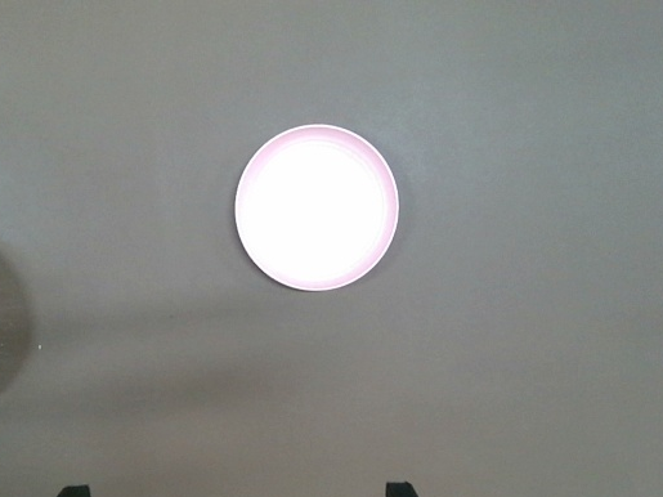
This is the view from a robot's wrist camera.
### Before I do anything, I need to know how wide the pink plate is. I need it in centimetres.
19.6

